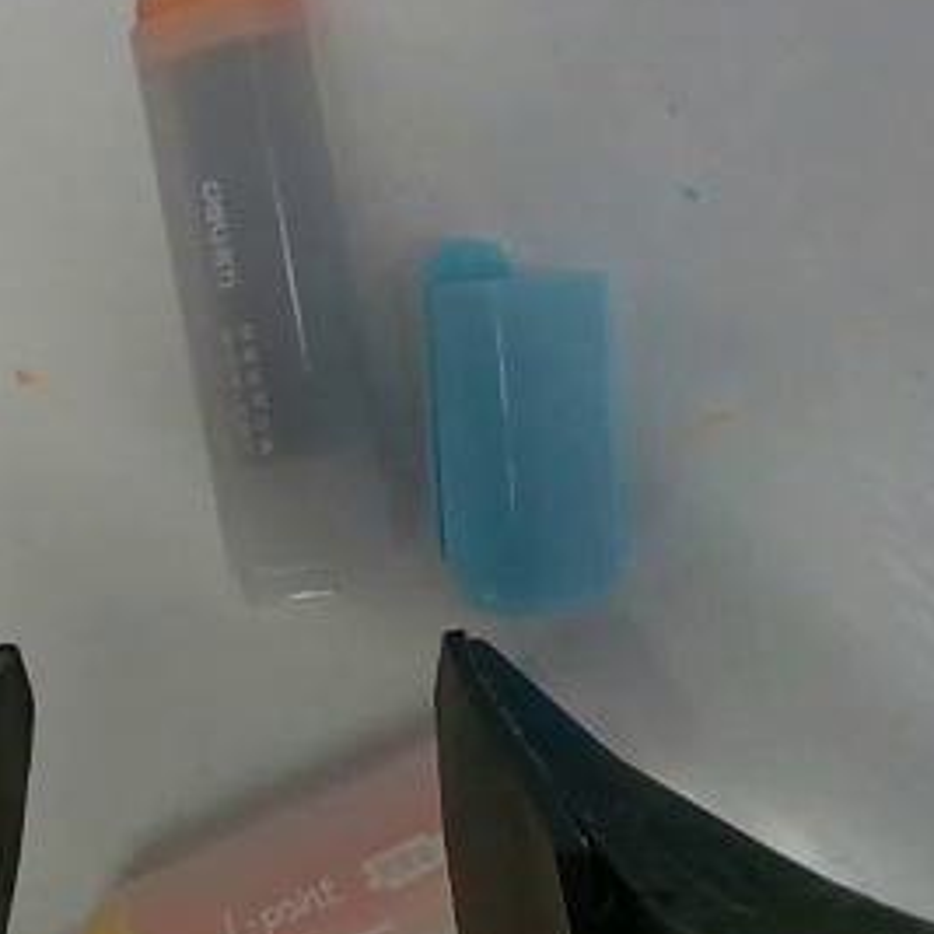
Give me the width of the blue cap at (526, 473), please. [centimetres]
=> approx. 2 centimetres
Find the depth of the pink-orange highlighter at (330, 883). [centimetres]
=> approx. 18 centimetres
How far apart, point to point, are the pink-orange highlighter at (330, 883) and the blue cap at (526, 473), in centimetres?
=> approx. 6 centimetres
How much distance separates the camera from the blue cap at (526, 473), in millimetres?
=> approx. 158 millimetres
